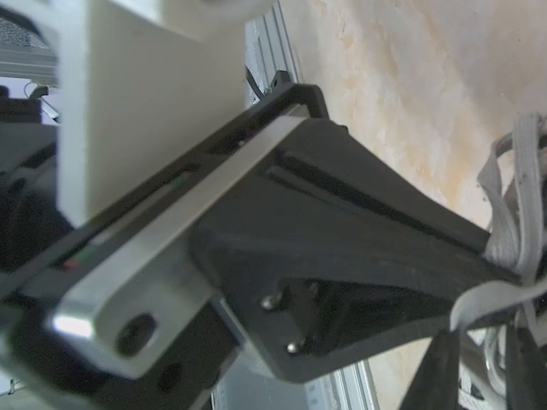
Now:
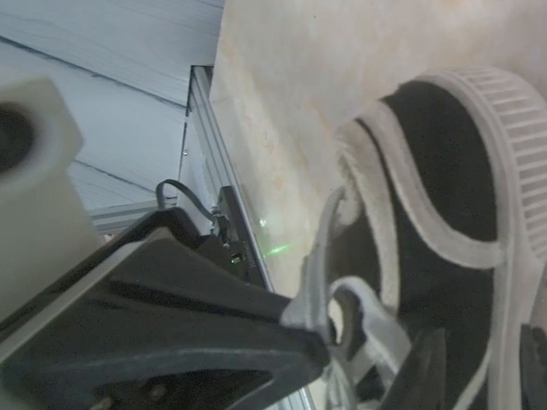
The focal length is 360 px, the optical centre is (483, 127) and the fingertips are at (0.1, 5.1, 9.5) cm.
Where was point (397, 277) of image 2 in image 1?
out of view
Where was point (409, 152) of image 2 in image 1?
out of view
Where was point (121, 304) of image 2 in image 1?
[304, 187]
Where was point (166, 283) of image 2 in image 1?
[348, 175]
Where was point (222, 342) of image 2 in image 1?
[422, 261]
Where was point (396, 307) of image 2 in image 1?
out of view
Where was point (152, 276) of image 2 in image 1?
[330, 162]
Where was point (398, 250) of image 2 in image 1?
out of view
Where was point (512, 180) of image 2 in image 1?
out of view
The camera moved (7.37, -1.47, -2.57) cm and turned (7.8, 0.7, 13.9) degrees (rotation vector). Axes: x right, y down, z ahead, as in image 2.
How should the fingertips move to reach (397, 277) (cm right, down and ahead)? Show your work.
Same point in image 1: out of view, so can't triangulate
Estimated depth ≈ 10.2 cm
Right of the camera ≈ -2.4 cm
Down from the camera ≈ 3.9 cm
Offset = (right, down, depth) − fingertips = (-2.4, 3.9, 10.2) − (0.1, 5.1, 9.5) = (-2.5, -1.2, 0.7) cm
Is that point where the fingertips would close? maybe
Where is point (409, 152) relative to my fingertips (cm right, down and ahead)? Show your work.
Same point in image 1: out of view, so can't triangulate
Estimated depth ≈ 10.1 cm
Right of the camera = (x − centre x) × depth / focal length = (409 − 483) × 10.1 / 360 = -2.1 cm
Down from the camera = (y − centre y) × depth / focal length = (152 − 127) × 10.1 / 360 = 0.7 cm
Offset = (right, down, depth) − fingertips = (-2.1, 0.7, 10.1) − (0.1, 5.1, 9.5) = (-2.2, -4.4, 0.6) cm
Is that point where the fingertips would close? no
